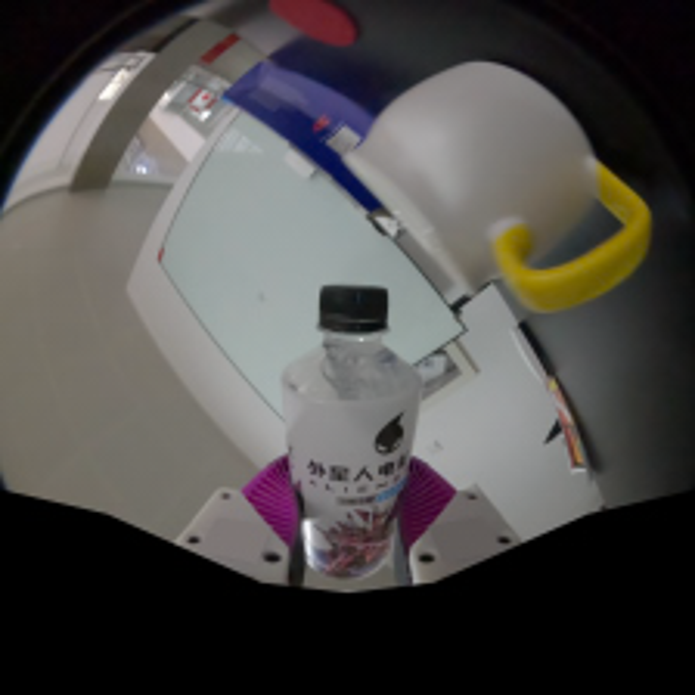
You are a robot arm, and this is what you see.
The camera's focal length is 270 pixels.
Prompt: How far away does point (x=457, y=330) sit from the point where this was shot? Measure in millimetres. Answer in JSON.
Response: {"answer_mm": 808}

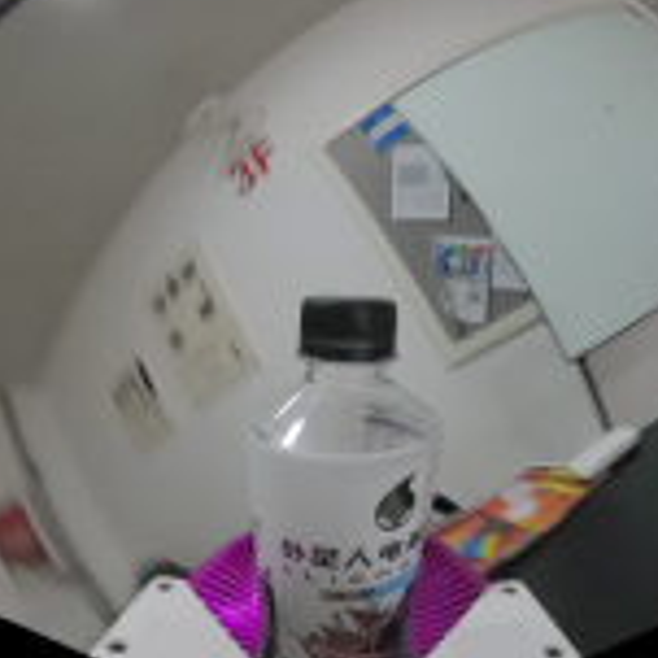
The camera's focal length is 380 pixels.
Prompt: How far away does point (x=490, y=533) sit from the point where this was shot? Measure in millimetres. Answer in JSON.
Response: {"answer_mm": 495}

